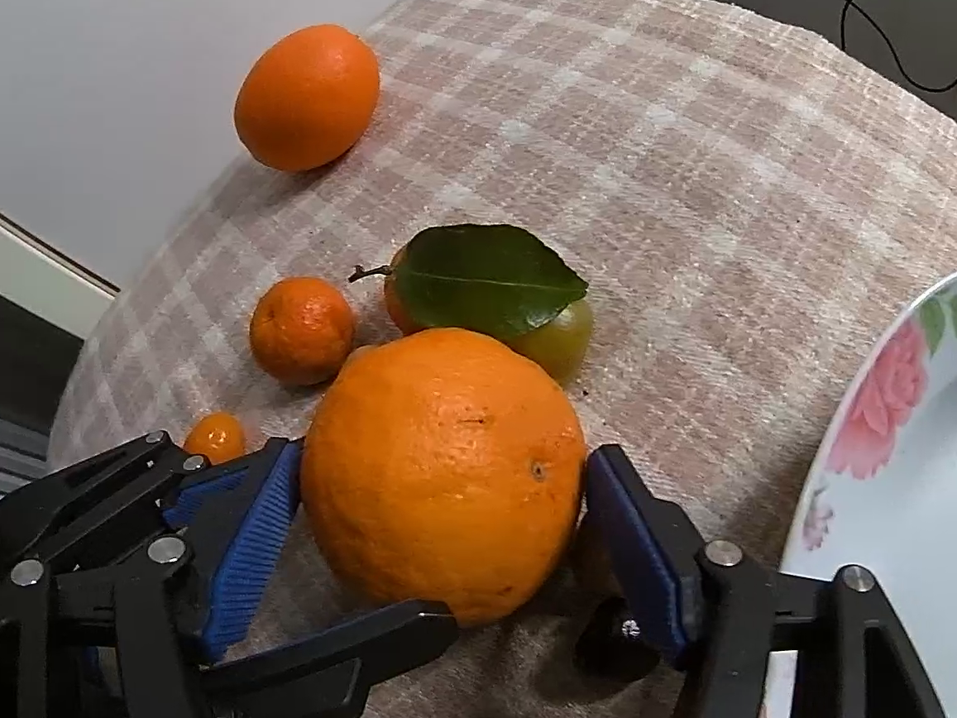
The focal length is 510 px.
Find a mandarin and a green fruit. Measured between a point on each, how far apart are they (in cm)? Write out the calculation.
Mandarin: at (303, 331), depth ≈ 16.9 cm
Green fruit: at (563, 335), depth ≈ 13.7 cm
Difference in the image plane ≈ 8.0 cm
Depth difference = 16.9 − 13.7 = 3.2 cm
Total distance = √(difference in the image plane² + depth difference²) = √(8.0² + 3.2²) = 8.6 cm
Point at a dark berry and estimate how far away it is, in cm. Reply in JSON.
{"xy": [605, 645], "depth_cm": 10.3}
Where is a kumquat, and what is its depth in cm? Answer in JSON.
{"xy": [216, 438], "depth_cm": 17.6}
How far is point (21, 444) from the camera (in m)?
0.410
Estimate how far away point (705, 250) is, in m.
0.151
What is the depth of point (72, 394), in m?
0.263
